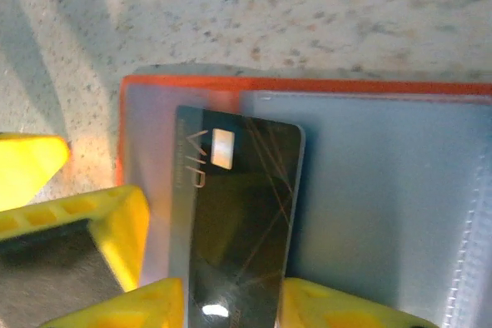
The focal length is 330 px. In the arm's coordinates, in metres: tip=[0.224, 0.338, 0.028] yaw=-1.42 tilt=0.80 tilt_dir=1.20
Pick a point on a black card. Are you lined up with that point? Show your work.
Black card: at (234, 221)
Spot straight below the gripper: (256, 282)
Offset right in the picture ≈ -0.009 m
Offset up in the picture ≈ 0.018 m
Picture right, in the arm's axes = (cos(yaw), sin(yaw)) = (cos(-1.42), sin(-1.42)) = (0.150, -0.989)
Picture up, in the arm's axes = (-sin(yaw), cos(yaw)) = (0.989, 0.150)
Move = offset right × picture right + offset up × picture up = -0.009 × (0.150, -0.989) + 0.018 × (0.989, 0.150) = (0.016, 0.012) m
Goal = tip + move = (0.224, 0.338) + (0.016, 0.012) = (0.240, 0.350) m
Distance to move = √(0.016² + 0.012²) = 0.02000 m
Lined up (within 0.02 m)? 0.02000 ≥ 0.02, so no
